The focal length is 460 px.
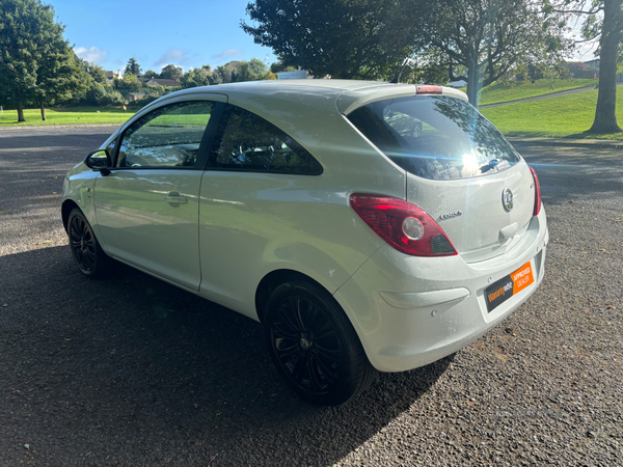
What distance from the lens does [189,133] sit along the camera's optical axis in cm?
343

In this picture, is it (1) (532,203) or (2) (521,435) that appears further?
(1) (532,203)

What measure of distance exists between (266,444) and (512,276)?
164 centimetres

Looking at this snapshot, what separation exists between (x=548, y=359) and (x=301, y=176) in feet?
6.69

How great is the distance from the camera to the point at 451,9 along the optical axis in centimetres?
2216

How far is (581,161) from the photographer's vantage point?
41.1ft

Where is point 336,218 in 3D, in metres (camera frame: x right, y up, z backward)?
(0.13, 0.07, -2.28)

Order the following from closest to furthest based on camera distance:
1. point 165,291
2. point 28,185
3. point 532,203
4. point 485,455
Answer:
point 485,455 → point 532,203 → point 165,291 → point 28,185

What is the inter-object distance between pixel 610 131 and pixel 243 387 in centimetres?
2294

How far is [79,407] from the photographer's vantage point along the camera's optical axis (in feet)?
8.61

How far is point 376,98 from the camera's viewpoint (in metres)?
2.58

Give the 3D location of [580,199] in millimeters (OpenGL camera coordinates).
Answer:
(4440, 556, -7582)

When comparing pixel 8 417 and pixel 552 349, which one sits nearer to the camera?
pixel 8 417

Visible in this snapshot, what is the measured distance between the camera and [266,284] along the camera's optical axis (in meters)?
2.74

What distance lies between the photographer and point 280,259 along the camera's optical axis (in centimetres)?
252

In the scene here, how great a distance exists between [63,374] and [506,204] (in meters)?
2.93

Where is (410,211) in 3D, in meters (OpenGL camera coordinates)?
(0.48, 0.11, -2.21)

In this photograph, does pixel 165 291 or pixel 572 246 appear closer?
pixel 165 291

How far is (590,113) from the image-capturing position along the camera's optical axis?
3459cm

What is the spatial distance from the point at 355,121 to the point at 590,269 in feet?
11.1

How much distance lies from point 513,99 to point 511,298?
60776 millimetres

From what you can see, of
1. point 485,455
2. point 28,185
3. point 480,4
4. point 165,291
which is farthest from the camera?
point 480,4

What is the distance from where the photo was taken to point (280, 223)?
8.23ft
